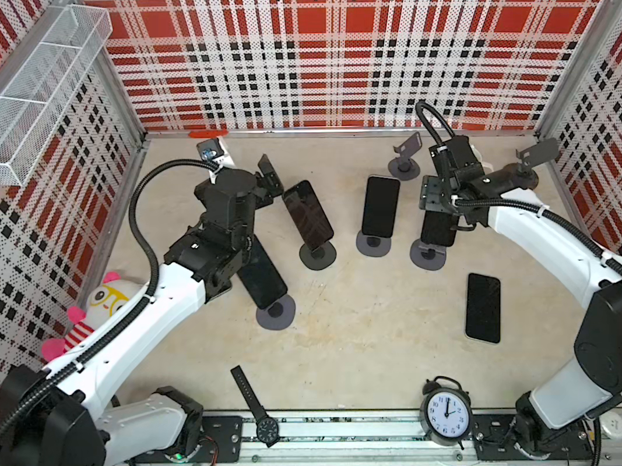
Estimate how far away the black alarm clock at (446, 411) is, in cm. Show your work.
Edges: (420, 406), (471, 416)
Physical size ≈ 9.2 cm
Size in the image = sqrt((471 - 420)^2 + (416 - 406)^2) = 52 px
Focal length ≈ 430 px
Distance = focal length * physical size / size in the image = 430 * 9.2 / 52 = 76.1 cm
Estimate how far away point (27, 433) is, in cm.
42.5
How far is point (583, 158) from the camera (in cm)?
109.4
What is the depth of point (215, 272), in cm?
55.8
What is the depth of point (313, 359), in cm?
84.5
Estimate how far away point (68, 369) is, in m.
0.422
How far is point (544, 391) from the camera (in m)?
0.621
